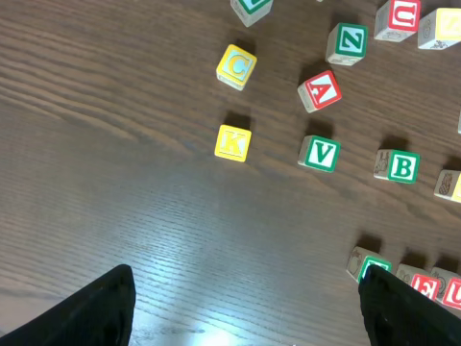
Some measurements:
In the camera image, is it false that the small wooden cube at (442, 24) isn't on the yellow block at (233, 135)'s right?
yes
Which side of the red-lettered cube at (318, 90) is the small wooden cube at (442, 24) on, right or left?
right
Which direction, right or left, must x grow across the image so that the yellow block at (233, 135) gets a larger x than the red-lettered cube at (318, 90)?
left
